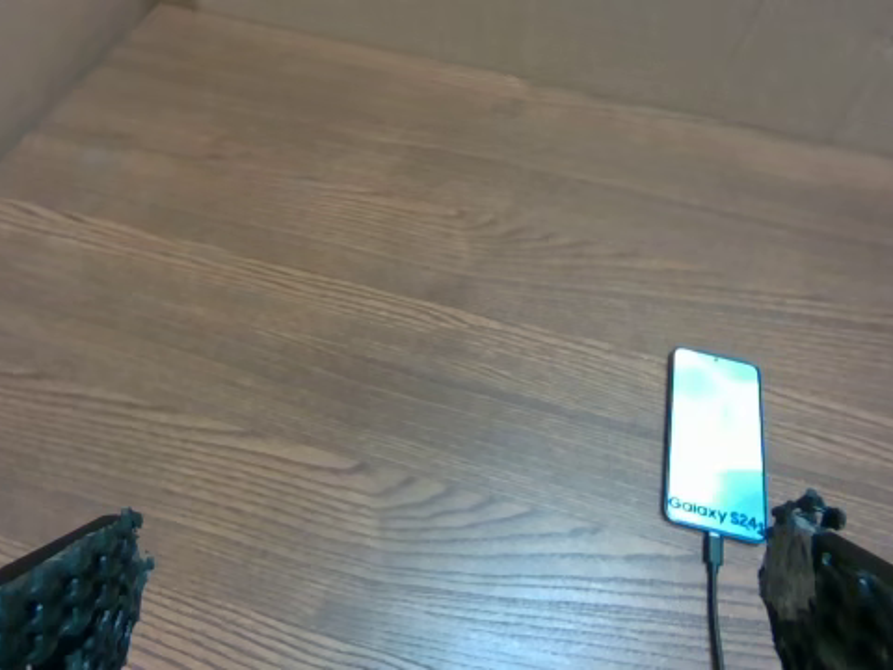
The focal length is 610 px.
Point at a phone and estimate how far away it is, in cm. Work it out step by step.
Position in the image: (717, 501)
Edges: (668, 443), (762, 448)
Apparent span = sqrt((762 - 668)^2 + (448 - 443)^2) = 94 px
Real span: about 7.7 cm
Depth = focal length * real span / apparent span = 610 * 7.7 / 94 = 50.0 cm
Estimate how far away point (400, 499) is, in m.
0.45
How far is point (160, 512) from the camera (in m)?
0.43
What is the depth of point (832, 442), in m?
0.49
